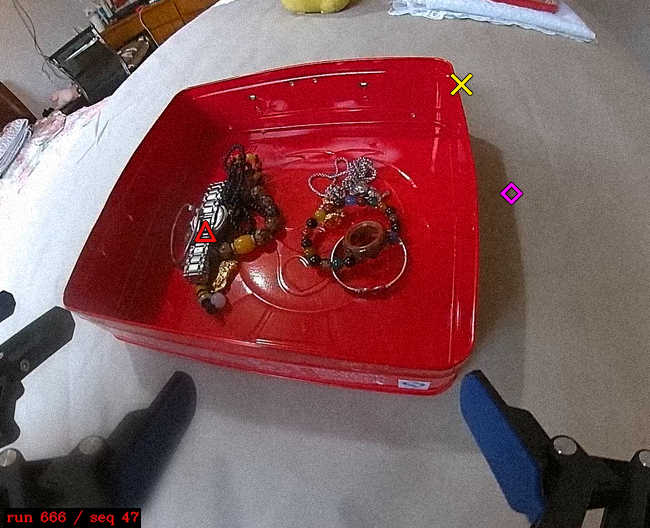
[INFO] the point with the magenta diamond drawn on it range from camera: 22 centimeters.
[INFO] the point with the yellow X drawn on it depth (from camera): 30 centimeters.
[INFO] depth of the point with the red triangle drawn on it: 25 centimeters.
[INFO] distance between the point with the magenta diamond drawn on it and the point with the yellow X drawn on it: 16 centimeters.
